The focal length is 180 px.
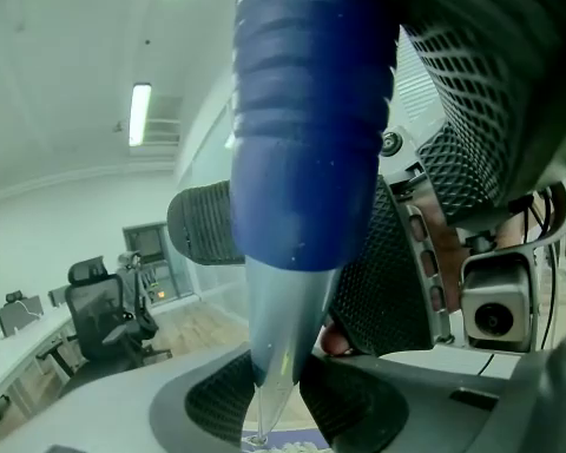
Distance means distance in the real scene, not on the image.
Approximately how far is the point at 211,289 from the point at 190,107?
9.689 feet

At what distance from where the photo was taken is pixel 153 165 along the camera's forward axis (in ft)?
9.87

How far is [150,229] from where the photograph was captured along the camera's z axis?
329.6cm

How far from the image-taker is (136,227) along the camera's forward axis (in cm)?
296.3

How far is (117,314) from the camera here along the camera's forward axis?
85.0 centimetres

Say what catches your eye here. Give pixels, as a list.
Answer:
- blue grip [303, 131]

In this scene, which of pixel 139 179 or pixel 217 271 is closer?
pixel 217 271

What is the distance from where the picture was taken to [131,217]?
9.490 ft

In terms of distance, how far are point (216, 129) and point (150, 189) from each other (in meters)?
2.44

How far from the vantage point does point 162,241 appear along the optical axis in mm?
3446

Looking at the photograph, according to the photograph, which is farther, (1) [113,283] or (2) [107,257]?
(2) [107,257]

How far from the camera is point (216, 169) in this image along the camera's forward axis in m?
1.94

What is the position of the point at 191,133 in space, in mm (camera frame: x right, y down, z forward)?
(-1346, -1441, 2425)

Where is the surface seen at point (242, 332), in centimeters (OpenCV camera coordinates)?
(-47.0, 121.9, 180.7)

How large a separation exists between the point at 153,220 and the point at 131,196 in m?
0.67

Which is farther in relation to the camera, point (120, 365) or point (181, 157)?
point (181, 157)

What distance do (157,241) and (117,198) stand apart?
1218 millimetres

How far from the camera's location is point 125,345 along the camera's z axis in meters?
0.68
